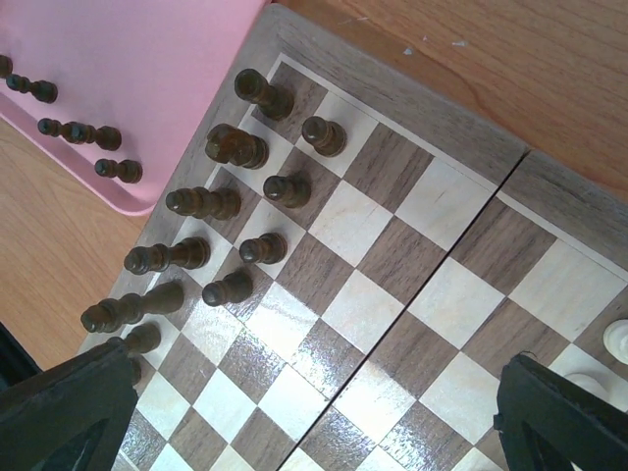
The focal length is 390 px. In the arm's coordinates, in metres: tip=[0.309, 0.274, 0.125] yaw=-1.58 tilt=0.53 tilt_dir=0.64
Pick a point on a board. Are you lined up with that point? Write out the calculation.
Board: pixel (365, 350)
Going straight down, the gripper lands at: (383, 303)
Gap right in the image ≈ -0.008 m
Gap up in the image ≈ -0.023 m
Image right, in the arm's axes = (cos(yaw), sin(yaw)) = (cos(-1.58), sin(-1.58)) = (-0.009, -1.000)
Image up, in the arm's axes = (-sin(yaw), cos(yaw)) = (1.000, -0.009)
Move = gap right × image right + gap up × image up = -0.008 × (-0.009, -1.000) + (-0.023) × (1.000, -0.009) = (-0.023, 0.008) m
New position = tip + move = (0.309, 0.274) + (-0.023, 0.008) = (0.286, 0.282) m
Distance to move = √((-0.023)² + 0.008²) = 0.024 m
Lined up (within 0.02 m)? 0.024 ≥ 0.02, so no
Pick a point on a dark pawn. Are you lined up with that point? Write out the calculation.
Dark pawn: pixel (326, 134)
Going straight down, the gripper lands at: (383, 303)
Gap right in the image ≈ -0.020 m
Gap up in the image ≈ 0.073 m
Image right, in the arm's axes = (cos(yaw), sin(yaw)) = (cos(-1.58), sin(-1.58)) = (-0.009, -1.000)
Image up, in the arm's axes = (-sin(yaw), cos(yaw)) = (1.000, -0.009)
Move = gap right × image right + gap up × image up = -0.020 × (-0.009, -1.000) + 0.073 × (1.000, -0.009) = (0.073, 0.019) m
New position = tip + move = (0.309, 0.274) + (0.073, 0.019) = (0.382, 0.293) m
Distance to move = √(0.073² + 0.019²) = 0.075 m
Lined up (within 0.02 m)? 0.075 ≥ 0.02, so no
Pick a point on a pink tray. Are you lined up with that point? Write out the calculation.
Pink tray: pixel (140, 66)
Going straight down, the gripper lands at: (383, 303)
Gap right in the image ≈ -0.161 m
Gap up in the image ≈ 0.138 m
Image right, in the arm's axes = (cos(yaw), sin(yaw)) = (cos(-1.58), sin(-1.58)) = (-0.009, -1.000)
Image up, in the arm's axes = (-sin(yaw), cos(yaw)) = (1.000, -0.009)
Move = gap right × image right + gap up × image up = -0.161 × (-0.009, -1.000) + 0.138 × (1.000, -0.009) = (0.139, 0.160) m
New position = tip + move = (0.309, 0.274) + (0.139, 0.160) = (0.448, 0.434) m
Distance to move = √(0.139² + 0.160²) = 0.212 m
Lined up (within 0.02 m)? 0.212 ≥ 0.02, so no
